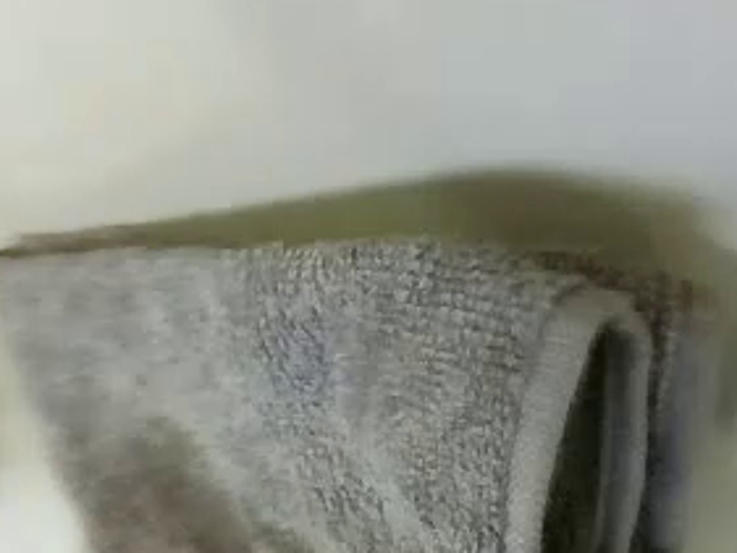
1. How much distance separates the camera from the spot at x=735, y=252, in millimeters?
That's 135 millimeters.
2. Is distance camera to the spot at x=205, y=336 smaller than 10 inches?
yes
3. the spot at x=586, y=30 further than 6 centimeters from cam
yes
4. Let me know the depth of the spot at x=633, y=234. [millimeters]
The camera is 142 millimeters from the spot at x=633, y=234.
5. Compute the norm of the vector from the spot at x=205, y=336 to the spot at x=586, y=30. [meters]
Just about 0.086 meters.
